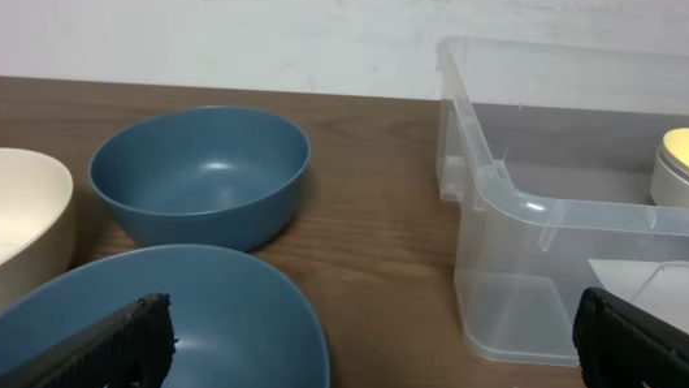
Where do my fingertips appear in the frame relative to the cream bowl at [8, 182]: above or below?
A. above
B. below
B

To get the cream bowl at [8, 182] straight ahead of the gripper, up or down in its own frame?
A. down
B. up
A

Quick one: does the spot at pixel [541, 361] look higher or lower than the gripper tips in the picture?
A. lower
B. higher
A

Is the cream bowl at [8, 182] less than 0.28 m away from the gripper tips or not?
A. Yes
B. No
B

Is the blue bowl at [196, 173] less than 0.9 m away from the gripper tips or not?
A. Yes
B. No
A

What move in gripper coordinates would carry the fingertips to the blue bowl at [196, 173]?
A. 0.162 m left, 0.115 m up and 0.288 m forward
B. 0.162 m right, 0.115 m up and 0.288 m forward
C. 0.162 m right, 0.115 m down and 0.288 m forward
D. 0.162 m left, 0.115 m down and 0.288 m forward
D

